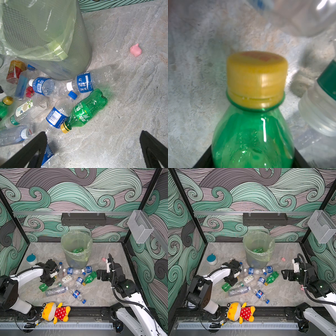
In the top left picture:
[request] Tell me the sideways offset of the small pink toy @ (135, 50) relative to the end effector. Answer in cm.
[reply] right: 15.5 cm
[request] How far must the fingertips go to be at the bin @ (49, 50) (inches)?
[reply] ~7.4 in
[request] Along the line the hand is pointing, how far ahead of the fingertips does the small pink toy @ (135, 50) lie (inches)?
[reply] ~11.3 in
